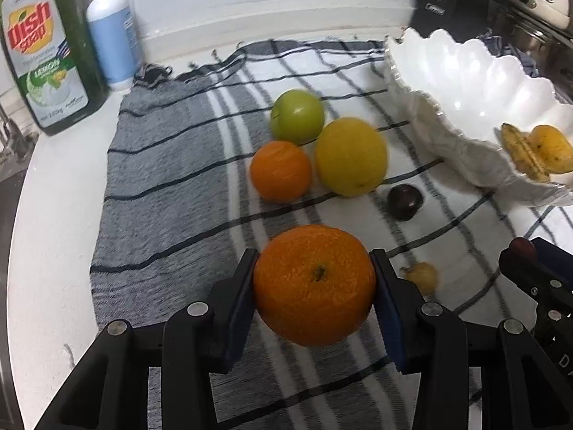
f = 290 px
Query: Which side of the frame, right or left, would you cut away to lose the dark plum at pixel (x=404, y=199) while keeping the pump bottle at pixel (x=112, y=27)?
(1) right (2) left
Result: 1
Query: Someone behind the camera is looking at the dark plum at pixel (x=404, y=199). Which way should they turn their head to see the pump bottle at pixel (x=112, y=27), left or right?
(1) right (2) left
Result: 2
Query: Where, left or right, would the checked cloth at pixel (x=170, y=221) be in a left-right mirrored copy of the picture?
(1) right (2) left
Result: 1
Query: Would taping a card over the right half of the image leave the tiny yellow fruit at pixel (x=424, y=276) mostly uncovered?
(1) yes (2) no
Result: 2
